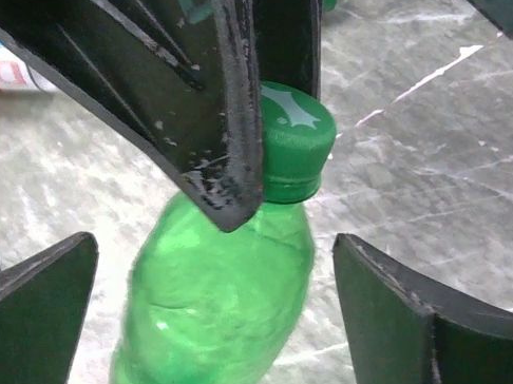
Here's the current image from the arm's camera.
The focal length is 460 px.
Fingertips: closer than 1.2 cm to the green bottle at (x=220, y=283)? (yes/no)
Answer: No.
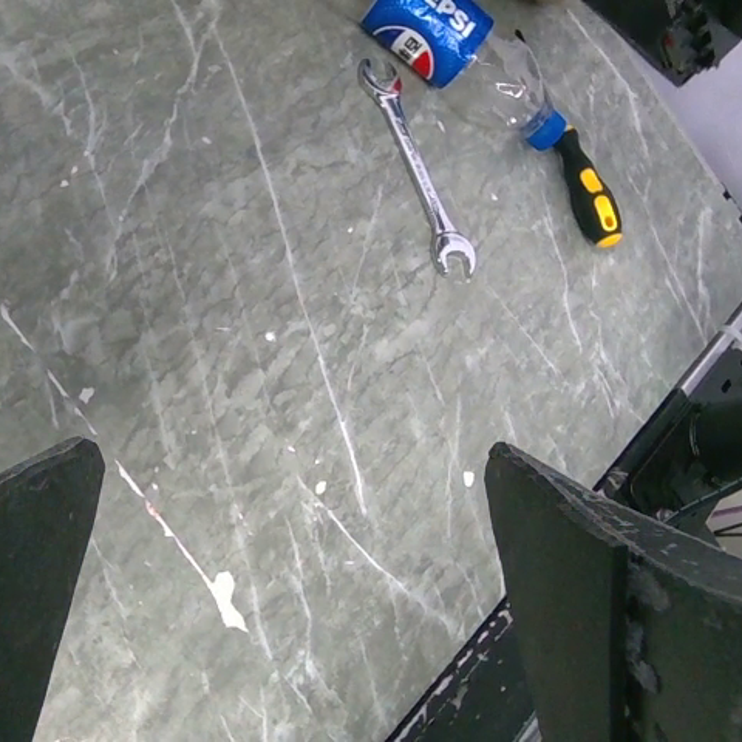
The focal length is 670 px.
Fingertips: closer than 67 cm to the blue label at (x=432, y=31)? (yes/no)
Answer: Yes.
